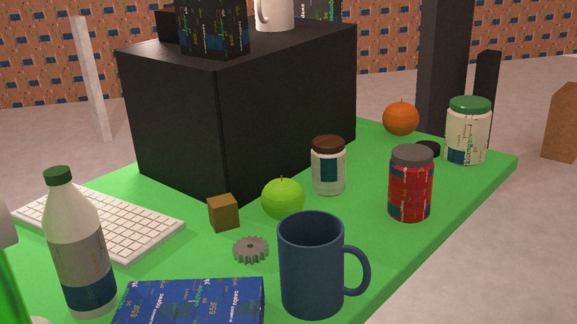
Is the box near (x=190, y=312) nearer the camera than the jar near (x=410, y=182) is?
Yes
What is the distance between the camera and the gear near (x=250, y=250) in centimetres? A rough figure will do. Digits only.
75
Need depth of pixel (x=350, y=274) from the camera. Use centimetres. A rough figure will do. Digits only.
71
The gear near (x=250, y=250) and the box near (x=190, y=312): distance in centimetres? A rough figure will do. Digits only.
17
